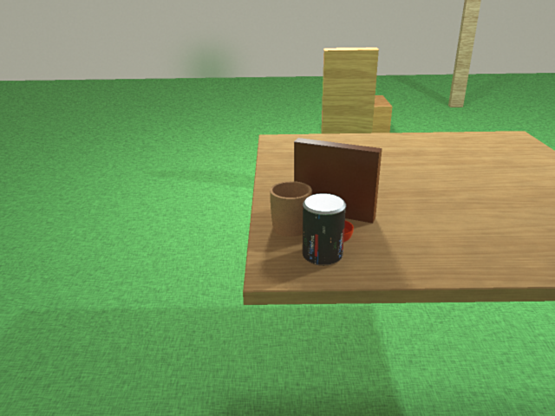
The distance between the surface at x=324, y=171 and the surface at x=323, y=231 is 20cm.
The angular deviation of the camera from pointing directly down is 63°.
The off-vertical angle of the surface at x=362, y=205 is 0°.
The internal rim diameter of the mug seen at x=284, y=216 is 7cm.
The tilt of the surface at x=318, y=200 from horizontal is 0°.
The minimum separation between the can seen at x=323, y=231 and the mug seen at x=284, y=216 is 2cm.
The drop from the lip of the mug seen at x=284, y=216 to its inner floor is 8cm.
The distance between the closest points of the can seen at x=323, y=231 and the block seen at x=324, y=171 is 12cm.
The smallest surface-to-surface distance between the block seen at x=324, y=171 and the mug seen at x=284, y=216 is 4cm.
